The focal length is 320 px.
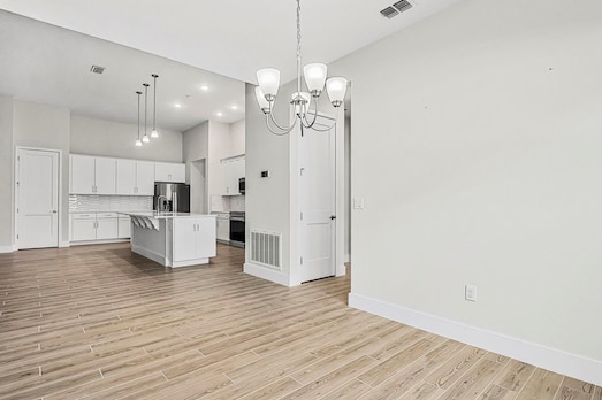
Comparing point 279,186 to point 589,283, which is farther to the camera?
point 279,186

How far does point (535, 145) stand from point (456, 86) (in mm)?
784

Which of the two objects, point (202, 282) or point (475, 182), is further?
point (202, 282)

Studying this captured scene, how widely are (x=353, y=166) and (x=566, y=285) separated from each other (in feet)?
6.69

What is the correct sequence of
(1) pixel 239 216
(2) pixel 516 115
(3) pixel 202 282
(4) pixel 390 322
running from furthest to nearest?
(1) pixel 239 216 → (3) pixel 202 282 → (4) pixel 390 322 → (2) pixel 516 115

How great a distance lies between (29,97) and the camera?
22.2 feet

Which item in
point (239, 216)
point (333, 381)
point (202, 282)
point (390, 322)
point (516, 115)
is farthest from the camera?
point (239, 216)

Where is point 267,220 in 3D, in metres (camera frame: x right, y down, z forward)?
(-0.47, 0.29, 4.60)

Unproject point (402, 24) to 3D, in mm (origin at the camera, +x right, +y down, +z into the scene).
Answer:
(926, -1598, 2997)

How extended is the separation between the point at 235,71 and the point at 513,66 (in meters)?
2.98

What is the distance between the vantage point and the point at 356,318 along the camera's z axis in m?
3.05

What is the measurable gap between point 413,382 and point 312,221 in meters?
2.72

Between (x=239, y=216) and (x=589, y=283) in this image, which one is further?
(x=239, y=216)

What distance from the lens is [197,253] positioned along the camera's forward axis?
5524mm

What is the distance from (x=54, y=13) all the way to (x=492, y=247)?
4138 mm

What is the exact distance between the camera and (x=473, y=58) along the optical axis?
258cm

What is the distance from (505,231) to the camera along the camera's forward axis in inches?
93.3

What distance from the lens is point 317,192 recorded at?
179 inches

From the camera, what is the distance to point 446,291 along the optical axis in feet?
8.80

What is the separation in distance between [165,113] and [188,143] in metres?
1.73

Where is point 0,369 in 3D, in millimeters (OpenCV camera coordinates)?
(-1952, 1106, 2084)

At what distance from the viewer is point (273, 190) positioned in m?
4.51

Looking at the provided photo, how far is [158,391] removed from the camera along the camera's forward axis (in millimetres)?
1859
